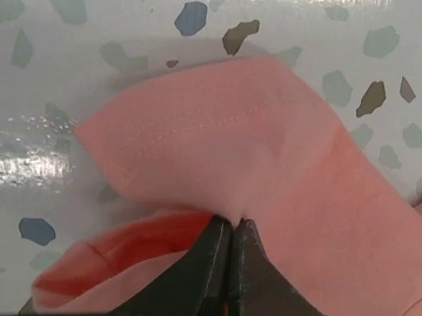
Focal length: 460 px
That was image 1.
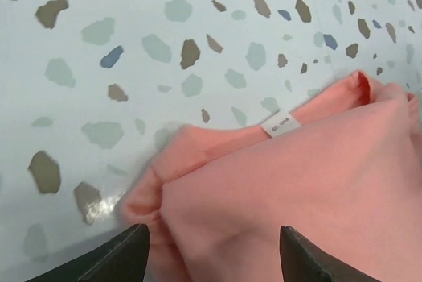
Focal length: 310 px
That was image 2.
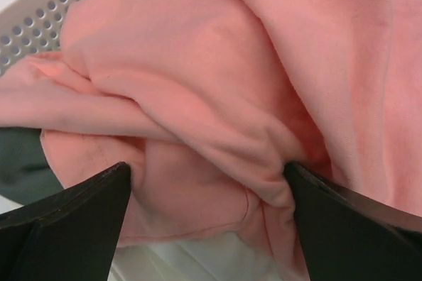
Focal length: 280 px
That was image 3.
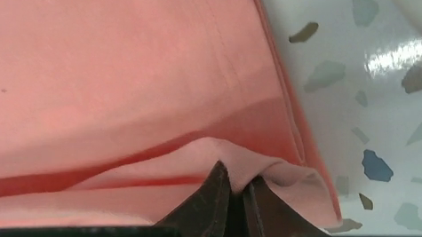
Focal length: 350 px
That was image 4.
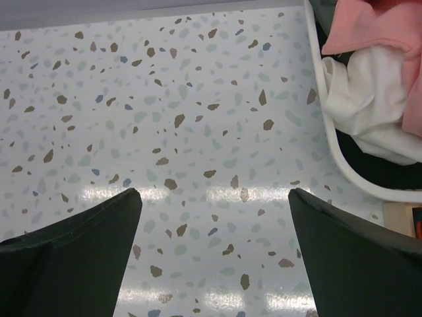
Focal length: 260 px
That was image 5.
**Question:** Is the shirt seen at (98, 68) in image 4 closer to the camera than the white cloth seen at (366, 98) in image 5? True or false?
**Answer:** True

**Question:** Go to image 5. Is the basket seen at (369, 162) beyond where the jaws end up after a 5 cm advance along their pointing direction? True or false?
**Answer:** True

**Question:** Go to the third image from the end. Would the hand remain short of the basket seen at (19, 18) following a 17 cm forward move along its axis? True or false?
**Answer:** False

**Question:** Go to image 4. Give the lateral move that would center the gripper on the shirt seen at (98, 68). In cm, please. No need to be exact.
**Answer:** 7 cm left

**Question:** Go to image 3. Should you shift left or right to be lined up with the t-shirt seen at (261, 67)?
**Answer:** Right

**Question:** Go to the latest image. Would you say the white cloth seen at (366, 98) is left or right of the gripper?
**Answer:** Right

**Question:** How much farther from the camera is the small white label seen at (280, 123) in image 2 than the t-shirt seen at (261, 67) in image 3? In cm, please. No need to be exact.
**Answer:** 9 cm

